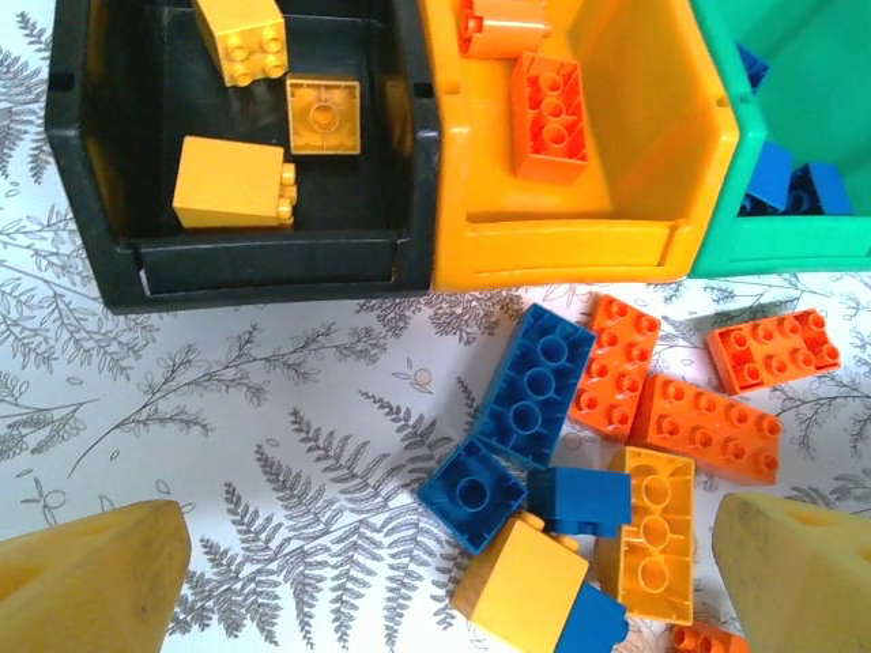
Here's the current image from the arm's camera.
Q: In the wrist camera image, does the small blue brick located at [470, 493] need to be moved right or left to be at the red-orange lego located at [628, 332]?
A: right
Q: With respect to the green container located at [811, 101], is the small blue brick located at [470, 493] on the right or the left as seen in the photo?
A: left
Q: For the blue lego located at [534, 387] to end up at the green container located at [811, 101], does it shift right or left?
A: right
Q: Would the robot find the blue lego located at [534, 387] too wide for its fingers, which open to 7 centimeters? Yes or no?
A: no
Q: Assuming the green container located at [811, 101] stays put, should the blue lego located at [534, 387] be carried down or up in the picture to reach it?
A: up
